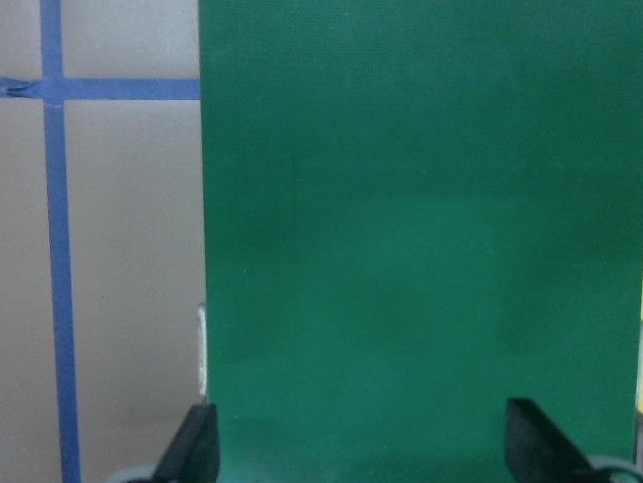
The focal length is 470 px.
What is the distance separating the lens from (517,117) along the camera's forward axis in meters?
0.157

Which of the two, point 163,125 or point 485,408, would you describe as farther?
point 163,125

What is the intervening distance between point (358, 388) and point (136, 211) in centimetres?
14.0

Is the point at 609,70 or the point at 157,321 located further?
the point at 157,321

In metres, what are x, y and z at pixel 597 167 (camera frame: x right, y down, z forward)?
(0.092, -0.025, 0.158)

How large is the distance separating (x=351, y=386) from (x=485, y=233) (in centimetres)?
7.0

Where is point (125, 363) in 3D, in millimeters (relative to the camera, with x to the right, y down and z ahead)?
(-99, 61, 240)

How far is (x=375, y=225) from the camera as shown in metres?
0.162

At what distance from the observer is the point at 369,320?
16.5cm

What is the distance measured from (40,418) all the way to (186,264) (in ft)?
0.366

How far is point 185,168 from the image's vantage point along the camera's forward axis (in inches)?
9.10

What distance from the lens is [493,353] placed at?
0.165 m

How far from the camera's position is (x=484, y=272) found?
0.162 metres

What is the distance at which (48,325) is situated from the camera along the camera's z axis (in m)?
0.240

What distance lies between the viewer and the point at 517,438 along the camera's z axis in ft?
0.448

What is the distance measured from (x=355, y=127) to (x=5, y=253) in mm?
192

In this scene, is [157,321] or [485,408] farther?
[157,321]

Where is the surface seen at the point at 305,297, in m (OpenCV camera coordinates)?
(-0.005, 0.019, 0.165)

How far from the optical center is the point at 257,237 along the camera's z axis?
6.42 inches

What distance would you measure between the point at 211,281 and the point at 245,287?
12 millimetres

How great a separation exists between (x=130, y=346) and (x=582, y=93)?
0.225 meters
